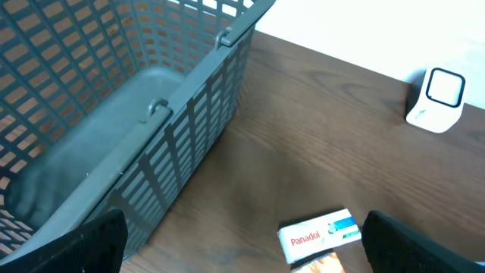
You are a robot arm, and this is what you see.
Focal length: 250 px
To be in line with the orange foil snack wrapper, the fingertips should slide 118 millimeters to the right.
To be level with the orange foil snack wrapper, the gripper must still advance 177 millimeters.
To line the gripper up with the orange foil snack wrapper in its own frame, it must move 261 millimeters down.
